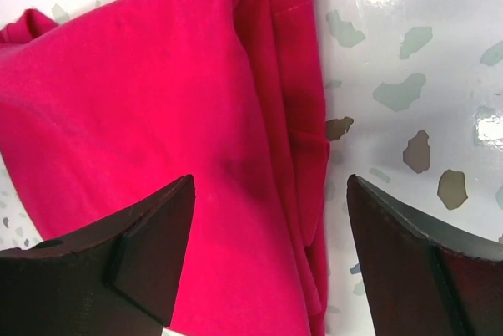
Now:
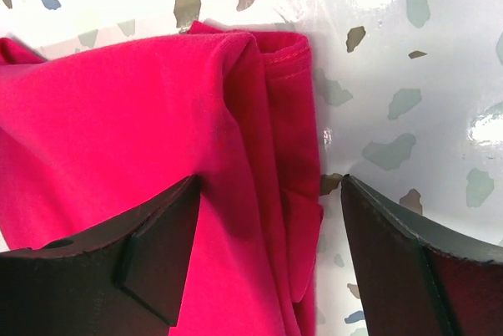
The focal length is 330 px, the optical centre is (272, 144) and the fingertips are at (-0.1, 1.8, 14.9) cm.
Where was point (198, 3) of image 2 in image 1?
out of view
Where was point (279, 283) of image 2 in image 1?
[291, 228]
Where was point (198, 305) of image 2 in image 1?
[211, 257]
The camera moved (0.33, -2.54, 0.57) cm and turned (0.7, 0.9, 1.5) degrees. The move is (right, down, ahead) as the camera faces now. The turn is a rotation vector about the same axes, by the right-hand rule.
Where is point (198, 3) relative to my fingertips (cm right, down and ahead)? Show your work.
Same point in image 1: out of view, so can't triangulate
Estimated depth ≈ 14.5 cm
Right of the camera = (x - centre x) * depth / focal length = (198 - 272) * 14.5 / 330 = -3.3 cm
Down from the camera = (y - centre y) * depth / focal length = (3 - 144) * 14.5 / 330 = -6.2 cm
Offset = (right, down, depth) - fingertips = (-3.3, -6.2, 14.5) - (-0.1, 1.8, 14.9) = (-3.2, -8.0, -0.4) cm
If I closed now, would that point be between the fingertips? no
